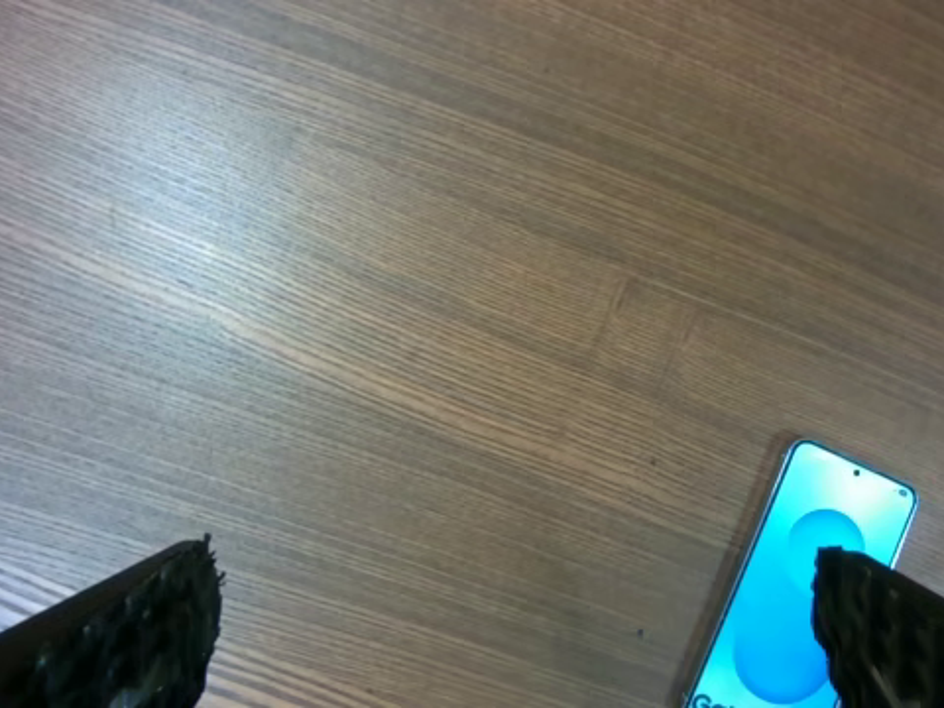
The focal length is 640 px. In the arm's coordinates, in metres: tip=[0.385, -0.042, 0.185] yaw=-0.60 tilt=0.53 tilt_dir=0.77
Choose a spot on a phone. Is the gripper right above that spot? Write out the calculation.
Phone: at (838, 504)
Spot straight below the gripper: (475, 455)
Gap right in the image ≈ 0.175 m
Gap up in the image ≈ -0.023 m
Image right, in the arm's axes = (cos(yaw), sin(yaw)) = (cos(-0.60), sin(-0.60)) = (0.825, -0.565)
Image up, in the arm's axes = (-sin(yaw), cos(yaw)) = (0.565, 0.825)
Move = gap right × image right + gap up × image up = 0.175 × (0.825, -0.565) + (-0.023) × (0.565, 0.825) = (0.131, -0.118) m
Goal = tip + move = (0.385, -0.042) + (0.131, -0.118) = (0.516, -0.160) m
Length of the move = √(0.131² + (-0.118)²) = 0.176 m
Lined up (within 0.02 m)? 0.176 ≥ 0.02, so no
